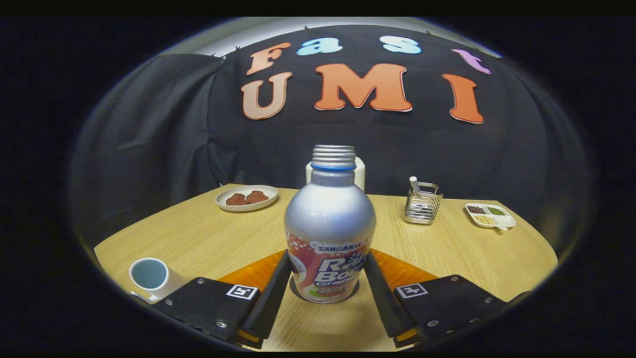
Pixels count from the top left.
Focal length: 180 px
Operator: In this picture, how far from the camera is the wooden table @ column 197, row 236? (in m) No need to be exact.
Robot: 0.33 meters.
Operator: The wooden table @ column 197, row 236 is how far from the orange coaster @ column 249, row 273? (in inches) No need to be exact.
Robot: 14 inches.
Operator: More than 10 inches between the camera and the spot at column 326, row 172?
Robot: Nope.
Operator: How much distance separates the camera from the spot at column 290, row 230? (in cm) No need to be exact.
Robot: 11 centimeters.
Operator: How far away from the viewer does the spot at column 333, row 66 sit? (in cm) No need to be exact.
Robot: 62 centimeters.
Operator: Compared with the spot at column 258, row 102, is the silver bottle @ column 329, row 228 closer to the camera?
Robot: Yep.
